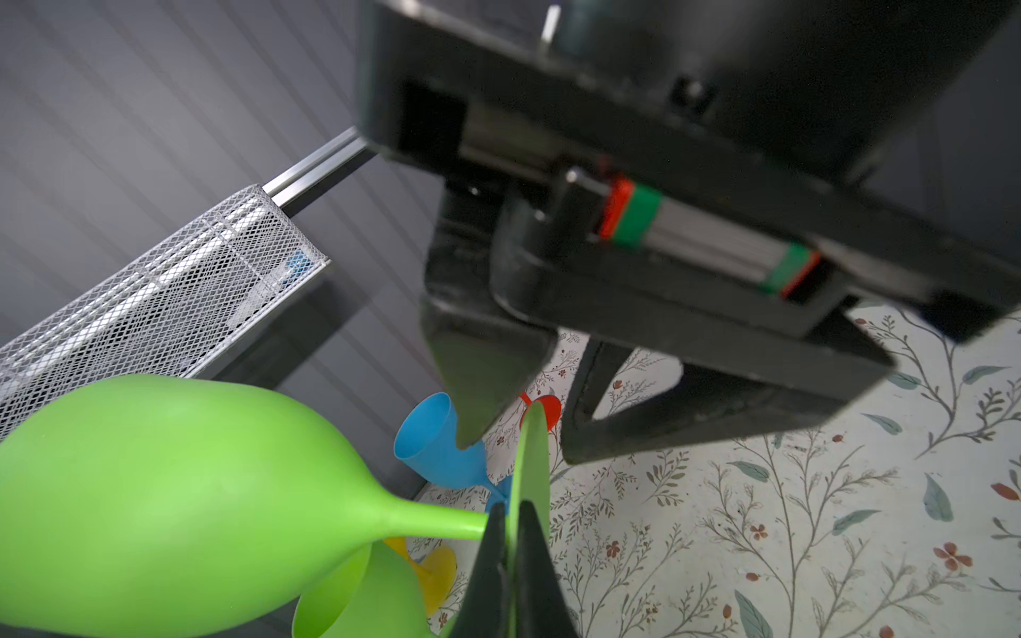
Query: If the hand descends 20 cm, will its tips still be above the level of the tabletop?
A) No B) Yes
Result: B
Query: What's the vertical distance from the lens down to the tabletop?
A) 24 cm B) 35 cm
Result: B
